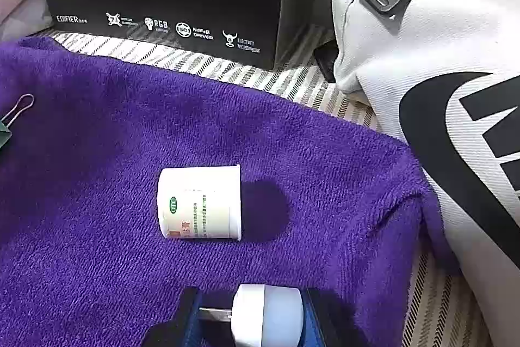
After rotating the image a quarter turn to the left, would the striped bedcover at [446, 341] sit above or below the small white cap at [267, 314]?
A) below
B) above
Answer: B
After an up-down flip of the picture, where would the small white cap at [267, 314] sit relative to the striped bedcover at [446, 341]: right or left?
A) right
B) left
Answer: B
